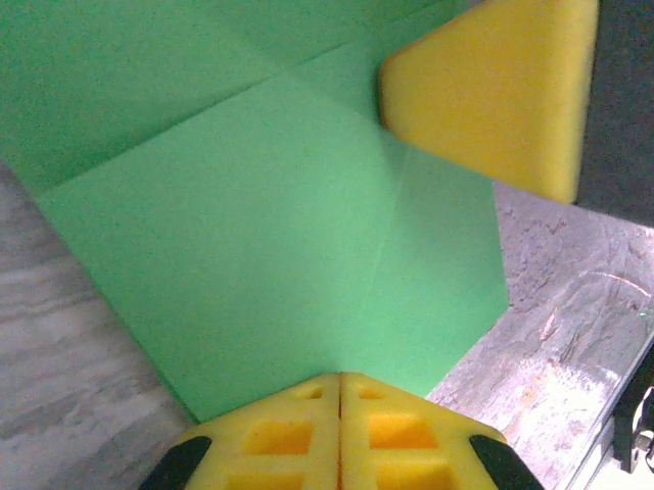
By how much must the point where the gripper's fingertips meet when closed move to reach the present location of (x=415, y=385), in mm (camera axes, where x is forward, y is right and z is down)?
(19, 22, 4)

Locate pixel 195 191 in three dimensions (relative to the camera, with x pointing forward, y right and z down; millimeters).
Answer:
(65, -22, -9)

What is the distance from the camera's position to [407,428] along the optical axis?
0.235ft

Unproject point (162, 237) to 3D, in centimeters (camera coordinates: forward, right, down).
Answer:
(6.3, -2.7, -0.1)

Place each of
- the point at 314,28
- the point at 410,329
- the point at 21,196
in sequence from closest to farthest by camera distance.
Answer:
the point at 21,196 < the point at 314,28 < the point at 410,329

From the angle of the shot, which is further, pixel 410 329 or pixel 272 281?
pixel 410 329

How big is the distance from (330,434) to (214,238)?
1.49 inches

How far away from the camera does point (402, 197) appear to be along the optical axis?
0.09m

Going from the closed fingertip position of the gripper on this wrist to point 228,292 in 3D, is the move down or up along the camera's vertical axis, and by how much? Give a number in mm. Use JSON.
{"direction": "up", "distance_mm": 27}

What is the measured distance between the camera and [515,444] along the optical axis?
0.17 meters

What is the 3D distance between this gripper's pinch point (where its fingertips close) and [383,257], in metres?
0.03

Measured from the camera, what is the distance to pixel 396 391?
0.261ft

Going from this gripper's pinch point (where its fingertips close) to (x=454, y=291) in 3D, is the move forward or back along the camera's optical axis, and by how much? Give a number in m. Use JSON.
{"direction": "forward", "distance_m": 0.022}

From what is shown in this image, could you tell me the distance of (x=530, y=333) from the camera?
0.15 metres

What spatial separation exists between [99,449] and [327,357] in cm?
4.5

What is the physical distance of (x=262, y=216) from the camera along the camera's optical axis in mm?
73

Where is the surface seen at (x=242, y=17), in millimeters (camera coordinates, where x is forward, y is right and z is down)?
(64, -14, -37)

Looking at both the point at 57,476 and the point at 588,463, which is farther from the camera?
the point at 588,463

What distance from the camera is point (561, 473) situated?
21.2 centimetres

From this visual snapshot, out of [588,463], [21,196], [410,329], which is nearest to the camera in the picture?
[21,196]

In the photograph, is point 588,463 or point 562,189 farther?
point 588,463

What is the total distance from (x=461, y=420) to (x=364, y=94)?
6.4 cm

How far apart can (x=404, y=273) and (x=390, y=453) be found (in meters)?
0.05

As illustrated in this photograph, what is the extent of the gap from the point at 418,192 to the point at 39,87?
0.07 metres

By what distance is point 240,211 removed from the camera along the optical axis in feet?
0.23

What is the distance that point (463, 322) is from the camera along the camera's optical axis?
121mm

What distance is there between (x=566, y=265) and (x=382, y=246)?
109mm
